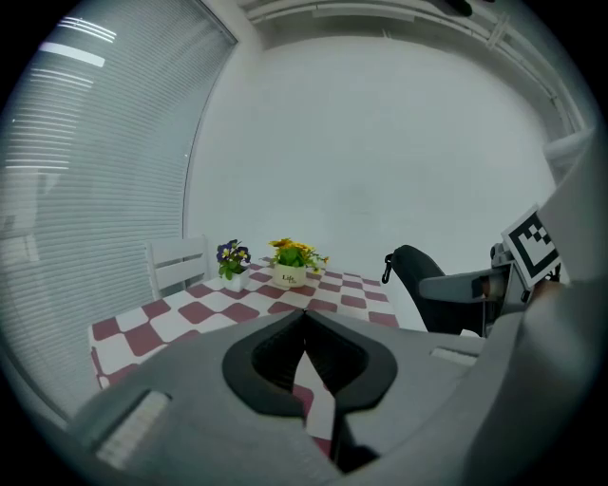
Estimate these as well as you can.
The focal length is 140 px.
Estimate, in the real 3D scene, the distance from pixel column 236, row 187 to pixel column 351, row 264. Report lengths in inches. Close to 32.0 in.
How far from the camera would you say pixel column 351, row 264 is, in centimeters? Somewhere near 69.7 cm.
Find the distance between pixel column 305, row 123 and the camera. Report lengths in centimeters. The camera is 67.8 cm from pixel column 305, row 123.
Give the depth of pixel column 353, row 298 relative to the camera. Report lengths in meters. The depth is 0.452 m.
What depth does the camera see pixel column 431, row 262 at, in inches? I'd estimate 6.7 in.
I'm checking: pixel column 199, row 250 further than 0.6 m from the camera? yes
